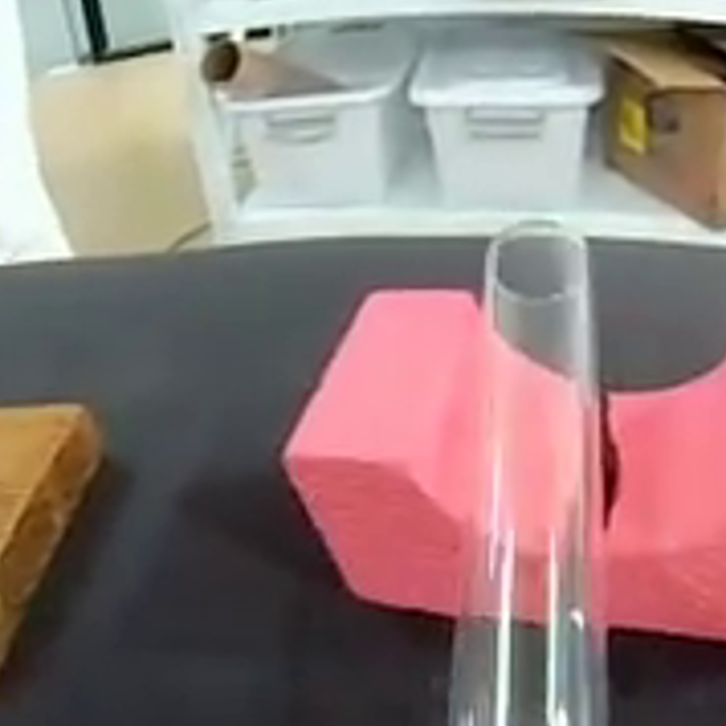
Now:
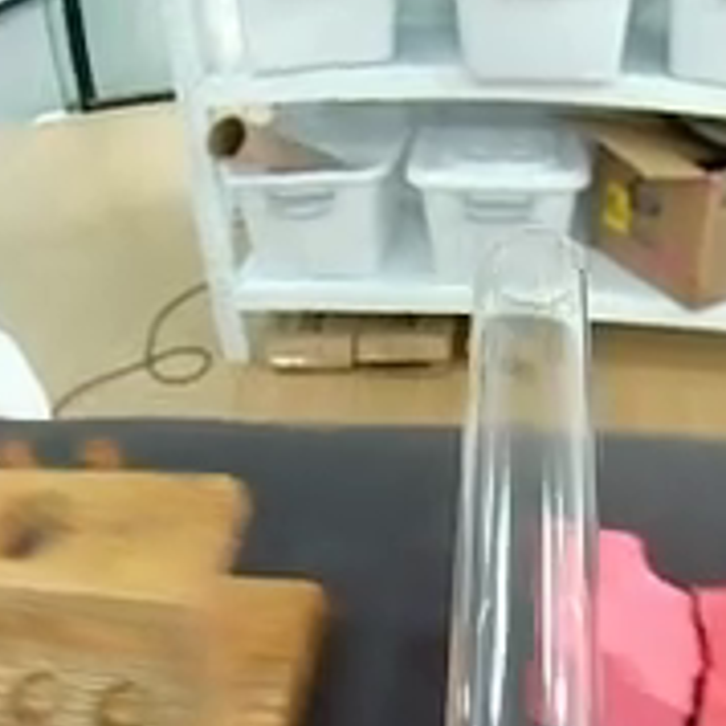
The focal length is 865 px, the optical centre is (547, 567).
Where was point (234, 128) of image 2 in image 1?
[228, 52]
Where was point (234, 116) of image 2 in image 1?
[228, 39]
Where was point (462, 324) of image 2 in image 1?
[471, 249]
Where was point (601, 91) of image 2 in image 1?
[610, 0]
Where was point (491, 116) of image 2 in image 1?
[499, 35]
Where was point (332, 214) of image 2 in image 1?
[333, 137]
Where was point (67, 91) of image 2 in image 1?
[79, 45]
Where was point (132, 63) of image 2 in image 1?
[144, 13]
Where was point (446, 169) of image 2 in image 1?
[451, 88]
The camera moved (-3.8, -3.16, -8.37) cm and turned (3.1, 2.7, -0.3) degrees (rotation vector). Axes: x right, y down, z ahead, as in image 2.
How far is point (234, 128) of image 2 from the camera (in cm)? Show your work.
In image 1: (228, 52)
Lens distortion: too large to triangulate
Estimated depth ≈ 123.5 cm
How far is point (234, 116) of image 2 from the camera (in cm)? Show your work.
In image 1: (228, 39)
Lens distortion: too large to triangulate
Estimated depth ≈ 121.4 cm
